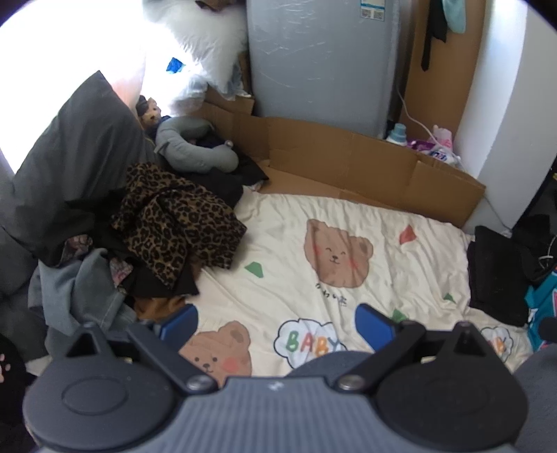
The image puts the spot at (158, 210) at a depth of 58.2 cm.
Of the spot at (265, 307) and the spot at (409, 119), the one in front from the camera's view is the spot at (265, 307).
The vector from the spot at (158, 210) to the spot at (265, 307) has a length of 35.5 cm.
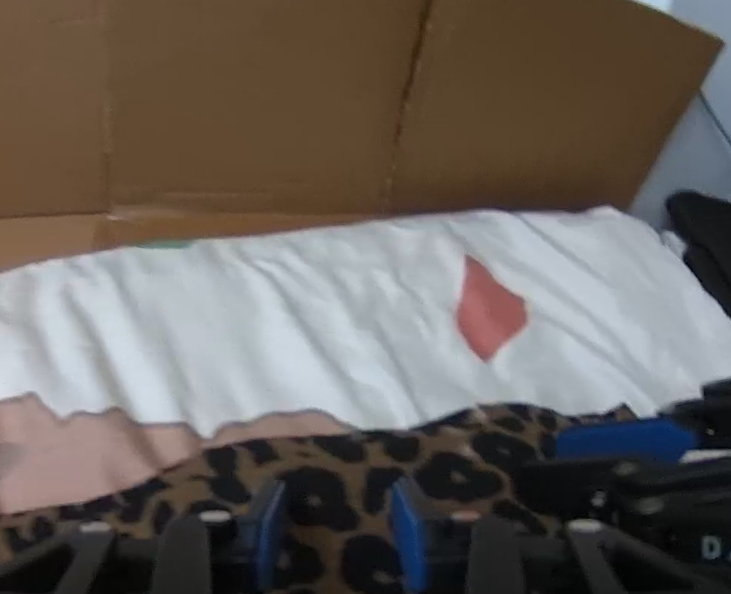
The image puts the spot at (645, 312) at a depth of 36.0 cm.
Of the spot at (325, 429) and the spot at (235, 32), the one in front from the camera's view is the spot at (325, 429).
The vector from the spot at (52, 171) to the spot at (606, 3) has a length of 42.5 cm.
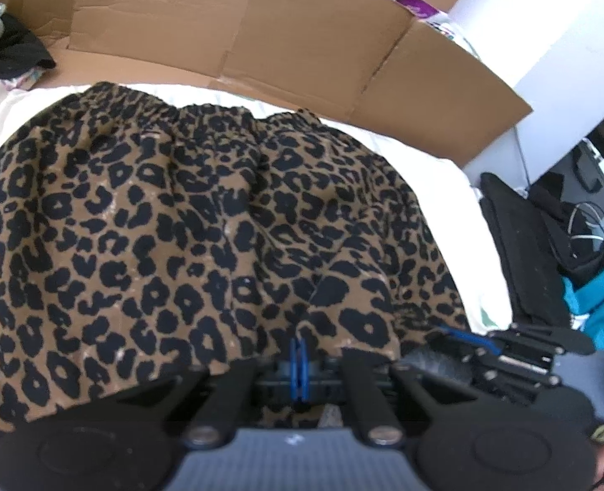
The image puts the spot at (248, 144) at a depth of 27.4 cm.
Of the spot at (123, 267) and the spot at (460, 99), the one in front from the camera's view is the spot at (123, 267).
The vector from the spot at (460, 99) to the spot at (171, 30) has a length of 45.7 cm.
